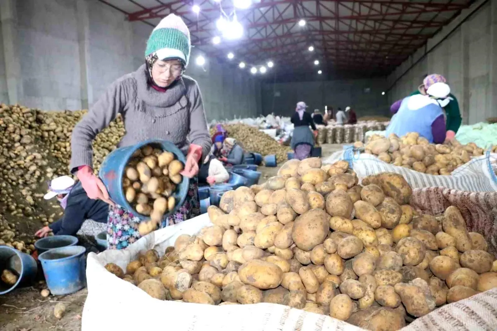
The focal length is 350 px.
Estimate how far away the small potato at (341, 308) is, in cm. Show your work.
Opposite edges: (341, 293), (341, 320)
True size ≈ 7.6 cm
Apparent size = 320 - 293 = 27 px
Distance = focal length * true size / apparent size = 350 * 7.6 / 27 = 98.5 cm
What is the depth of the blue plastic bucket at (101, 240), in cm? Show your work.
Opposite edges: (105, 231), (105, 249)
True size ≈ 16.4 cm
Apparent size = 249 - 231 = 18 px
Distance = focal length * true size / apparent size = 350 * 16.4 / 18 = 318.9 cm
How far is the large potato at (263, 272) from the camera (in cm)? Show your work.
Opposite edges: (239, 267), (281, 281)
True size ≈ 14.2 cm
Apparent size = sqrt((281 - 239)^2 + (281 - 267)^2) = 44 px
Distance = focal length * true size / apparent size = 350 * 14.2 / 44 = 113.0 cm
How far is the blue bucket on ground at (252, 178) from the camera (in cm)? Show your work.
Opposite edges: (242, 174), (261, 174)
True size ≈ 28.5 cm
Apparent size = 261 - 242 = 19 px
Distance = focal length * true size / apparent size = 350 * 28.5 / 19 = 525.0 cm
